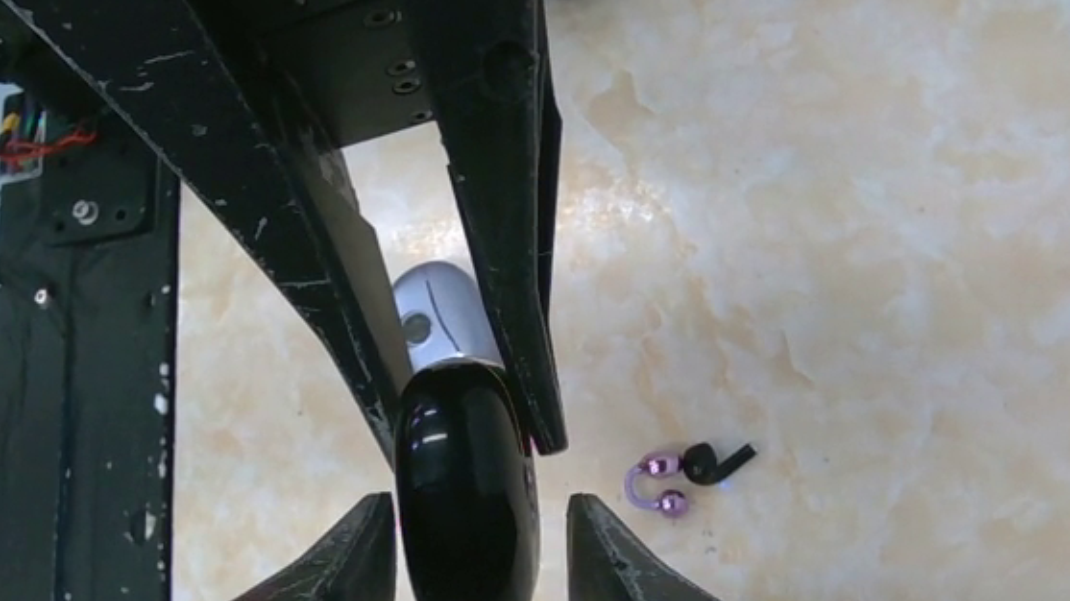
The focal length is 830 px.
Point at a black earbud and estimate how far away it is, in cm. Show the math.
Pixel: (704, 471)
Endpoints: (682, 463), (744, 463)
Span in pixels = 744 - 682 = 62 px
True span ~ 2.6 cm
Distance = focal length * true span / span in pixels = 830 * 2.6 / 62 = 34.8 cm
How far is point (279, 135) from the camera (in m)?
0.133
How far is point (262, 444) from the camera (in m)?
0.418
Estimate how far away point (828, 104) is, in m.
0.375
